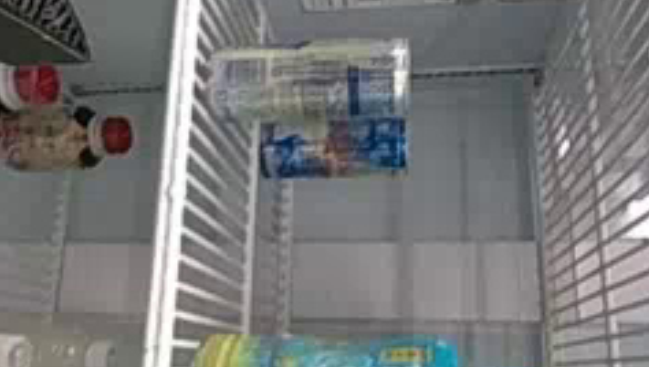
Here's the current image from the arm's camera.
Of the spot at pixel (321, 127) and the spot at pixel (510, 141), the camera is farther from the spot at pixel (510, 141).
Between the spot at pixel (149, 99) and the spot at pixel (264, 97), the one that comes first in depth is the spot at pixel (264, 97).
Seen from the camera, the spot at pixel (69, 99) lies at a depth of 74 cm.
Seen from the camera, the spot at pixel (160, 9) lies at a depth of 58 cm.
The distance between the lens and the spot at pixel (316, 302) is 65 cm.
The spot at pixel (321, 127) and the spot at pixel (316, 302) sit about 21 cm from each other.
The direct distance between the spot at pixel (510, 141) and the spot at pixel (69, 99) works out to 54 cm.
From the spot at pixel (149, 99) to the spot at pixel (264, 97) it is 39 cm.
